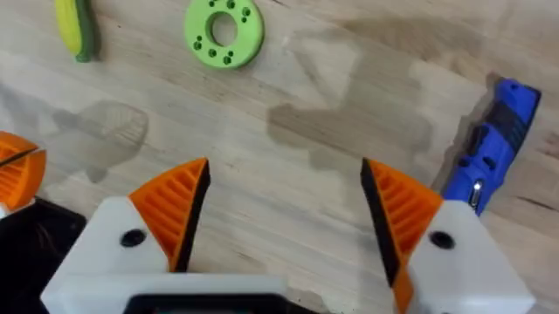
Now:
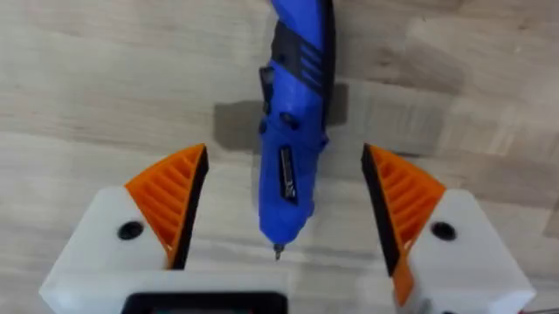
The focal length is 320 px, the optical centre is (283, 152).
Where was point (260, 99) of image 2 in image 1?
[454, 142]
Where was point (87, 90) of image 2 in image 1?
[334, 106]
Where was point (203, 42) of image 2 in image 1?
[429, 95]
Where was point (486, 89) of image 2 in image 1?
out of view
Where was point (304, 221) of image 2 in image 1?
hidden
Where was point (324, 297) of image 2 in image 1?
hidden
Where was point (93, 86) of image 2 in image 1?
[340, 104]
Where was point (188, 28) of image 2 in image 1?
[423, 83]
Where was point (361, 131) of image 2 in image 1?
[517, 182]
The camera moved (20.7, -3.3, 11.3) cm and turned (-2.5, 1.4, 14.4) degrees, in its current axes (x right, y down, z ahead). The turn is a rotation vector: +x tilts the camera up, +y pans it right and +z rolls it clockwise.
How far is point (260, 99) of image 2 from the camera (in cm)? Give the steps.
In image 1: (454, 142)
Lens distortion: small
Corrected for the turn = (454, 142) rotated by (2.5, -1.4, -14.4) degrees = (436, 87)
Shift in x = 436 - 260 = 176 px
Pixels from centre = 436 - 283 = 153 px
Depth = (focal length * move right - pixels from centre * move ahead) / shift = (320 * 20.7 - 153 * 11.3) / 176 = (6624 - 1728.9) / 176 = 4895.1 / 176 = 27.8 cm
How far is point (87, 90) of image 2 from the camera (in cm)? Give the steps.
In image 1: (334, 106)
Lens distortion: small
Corrected for the turn = (334, 106) rotated by (2.5, -1.4, -14.4) degrees = (312, 82)
Shift in x = 312 - 87 = 225 px
Pixels from centre = 312 - 283 = 29 px
Depth = (focal length * move right - pixels from centre * move ahead) / shift = (320 * 20.7 - 29 * 11.3) / 225 = (6624 - 327.7) / 225 = 6296.3 / 225 = 28.0 cm
